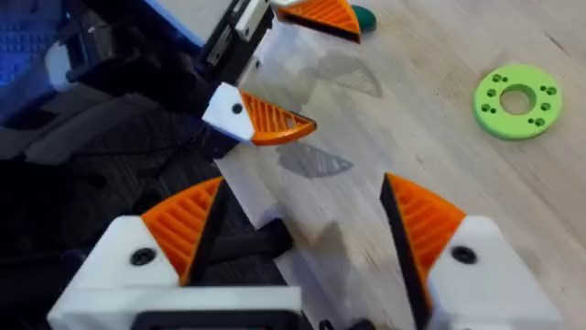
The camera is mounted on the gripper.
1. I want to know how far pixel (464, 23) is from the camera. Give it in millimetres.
Approximately 441 millimetres.
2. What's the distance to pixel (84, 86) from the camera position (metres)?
Approximately 0.354 metres.
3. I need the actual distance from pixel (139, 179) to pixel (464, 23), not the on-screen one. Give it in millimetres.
Approximately 1612 millimetres.
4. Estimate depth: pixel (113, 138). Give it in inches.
Approximately 69.0 inches.
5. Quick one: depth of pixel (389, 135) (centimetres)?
Approximately 44.9 centimetres.
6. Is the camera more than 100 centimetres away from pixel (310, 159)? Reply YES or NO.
NO.
